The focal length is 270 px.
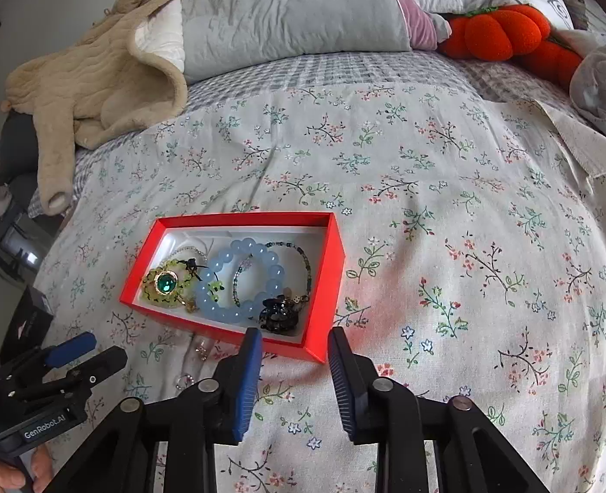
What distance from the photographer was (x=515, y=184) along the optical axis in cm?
23.3

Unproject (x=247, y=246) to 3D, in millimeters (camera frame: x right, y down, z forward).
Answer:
(-41, 0, 197)

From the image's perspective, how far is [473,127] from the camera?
11.20 inches

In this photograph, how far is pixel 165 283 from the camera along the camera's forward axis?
0.650 feet

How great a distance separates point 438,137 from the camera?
297 millimetres

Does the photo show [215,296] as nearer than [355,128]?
Yes

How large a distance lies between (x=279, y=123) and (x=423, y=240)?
0.885 ft

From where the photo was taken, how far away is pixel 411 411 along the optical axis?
0.193 ft

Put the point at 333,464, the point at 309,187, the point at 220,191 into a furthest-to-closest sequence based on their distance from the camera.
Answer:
the point at 220,191
the point at 309,187
the point at 333,464

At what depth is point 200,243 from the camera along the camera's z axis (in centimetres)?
22.9

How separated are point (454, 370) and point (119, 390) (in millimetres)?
307

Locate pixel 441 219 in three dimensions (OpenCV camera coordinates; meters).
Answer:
(0.125, -0.026, 0.217)

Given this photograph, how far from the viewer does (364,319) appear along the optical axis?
0.192m

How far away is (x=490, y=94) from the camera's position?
0.359 m

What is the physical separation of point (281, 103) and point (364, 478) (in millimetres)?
452

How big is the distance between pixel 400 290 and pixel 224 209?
0.676ft

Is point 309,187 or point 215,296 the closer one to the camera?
point 215,296

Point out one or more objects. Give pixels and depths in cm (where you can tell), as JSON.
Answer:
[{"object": "black box", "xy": [28, 324]}, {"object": "beige fleece garment", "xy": [91, 75]}, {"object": "grey pillow", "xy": [294, 10]}, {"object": "red box", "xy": [331, 266], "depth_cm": 17.7}, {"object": "blue bead bracelet", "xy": [247, 279]}, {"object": "silver ring", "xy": [184, 381]}]
